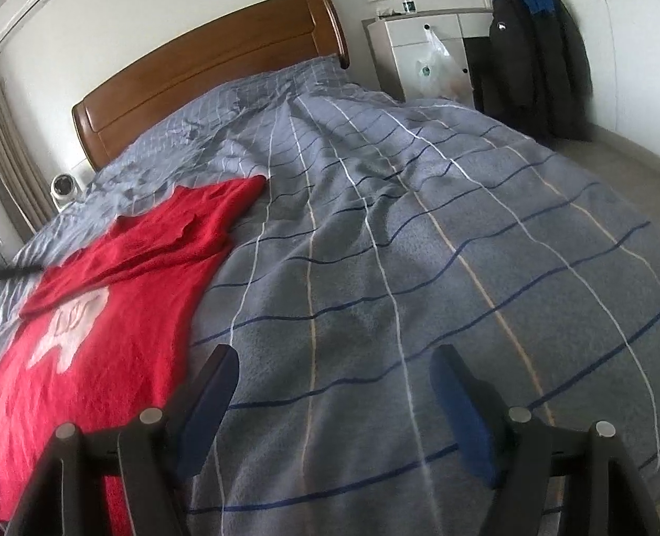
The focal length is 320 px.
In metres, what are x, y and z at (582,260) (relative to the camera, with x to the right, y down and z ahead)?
(0.125, -0.003, 0.124)

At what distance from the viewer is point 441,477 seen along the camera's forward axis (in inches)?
3.62

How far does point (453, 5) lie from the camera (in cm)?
143.9

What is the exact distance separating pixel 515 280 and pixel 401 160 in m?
0.210

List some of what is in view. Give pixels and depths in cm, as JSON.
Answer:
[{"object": "bed", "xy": [434, 272], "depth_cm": 17.9}]

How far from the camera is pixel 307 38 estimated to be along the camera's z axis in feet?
4.700

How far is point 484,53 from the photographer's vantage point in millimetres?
1272

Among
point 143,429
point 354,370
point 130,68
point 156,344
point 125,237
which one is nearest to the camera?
point 143,429

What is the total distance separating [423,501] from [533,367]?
0.064 meters

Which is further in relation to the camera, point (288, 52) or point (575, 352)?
point (288, 52)

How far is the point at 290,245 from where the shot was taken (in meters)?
0.249

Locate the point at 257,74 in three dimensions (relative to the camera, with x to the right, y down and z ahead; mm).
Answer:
(-373, -991, 1412)

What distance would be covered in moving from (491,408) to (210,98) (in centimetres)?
157.8

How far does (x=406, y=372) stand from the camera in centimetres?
13.3

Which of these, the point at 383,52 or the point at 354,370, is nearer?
the point at 354,370

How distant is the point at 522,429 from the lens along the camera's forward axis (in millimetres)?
61

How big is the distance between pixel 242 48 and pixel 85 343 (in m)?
1.755

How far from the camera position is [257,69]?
1.469m
